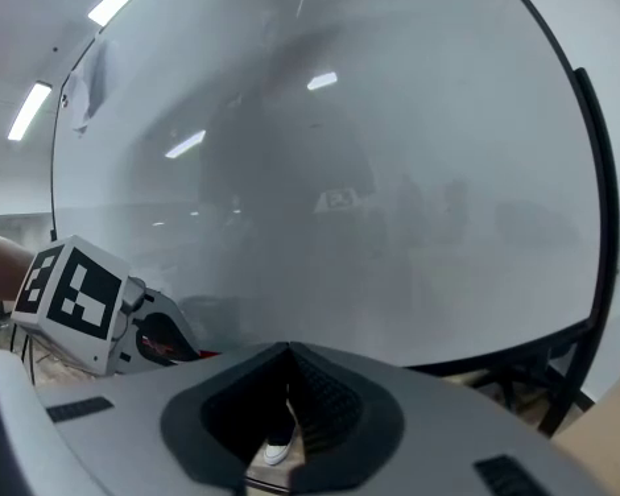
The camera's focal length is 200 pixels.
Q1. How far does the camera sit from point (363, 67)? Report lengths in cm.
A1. About 15.1 cm from the camera.

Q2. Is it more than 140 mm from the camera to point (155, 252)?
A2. Yes

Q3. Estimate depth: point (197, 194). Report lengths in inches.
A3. Roughly 8.1 in from the viewpoint.

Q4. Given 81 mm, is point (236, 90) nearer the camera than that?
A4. No

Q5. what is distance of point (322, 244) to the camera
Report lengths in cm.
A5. 18.6 cm, roughly.

